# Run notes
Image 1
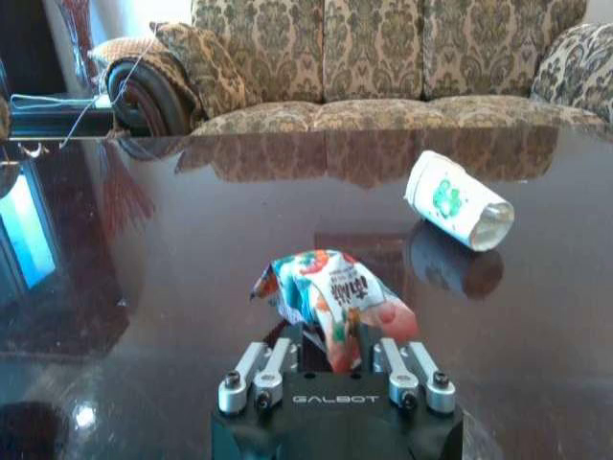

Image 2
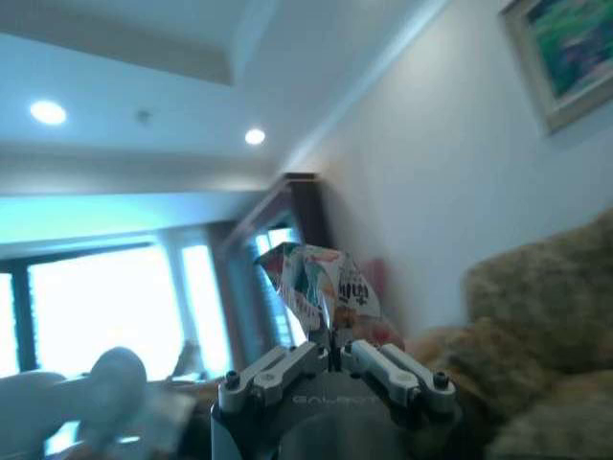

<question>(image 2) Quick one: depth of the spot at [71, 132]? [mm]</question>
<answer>2233 millimeters.</answer>
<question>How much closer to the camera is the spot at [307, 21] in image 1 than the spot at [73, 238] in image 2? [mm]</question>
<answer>1599 millimeters.</answer>
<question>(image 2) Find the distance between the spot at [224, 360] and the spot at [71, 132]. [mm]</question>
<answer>2578 millimeters.</answer>
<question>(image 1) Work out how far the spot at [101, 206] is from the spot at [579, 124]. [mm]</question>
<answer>1402 millimeters.</answer>
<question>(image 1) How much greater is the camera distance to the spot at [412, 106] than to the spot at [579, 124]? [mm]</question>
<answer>274 millimeters.</answer>
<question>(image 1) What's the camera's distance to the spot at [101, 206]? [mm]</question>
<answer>499 millimeters.</answer>
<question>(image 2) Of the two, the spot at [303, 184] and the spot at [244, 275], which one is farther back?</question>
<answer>The spot at [244, 275].</answer>
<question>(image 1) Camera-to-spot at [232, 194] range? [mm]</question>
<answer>524 millimeters.</answer>
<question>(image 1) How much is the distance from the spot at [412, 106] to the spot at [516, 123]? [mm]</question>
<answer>391 millimeters.</answer>
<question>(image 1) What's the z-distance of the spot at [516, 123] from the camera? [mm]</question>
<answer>1103 millimeters.</answer>
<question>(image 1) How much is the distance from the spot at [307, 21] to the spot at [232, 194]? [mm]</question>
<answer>1368 millimeters.</answer>
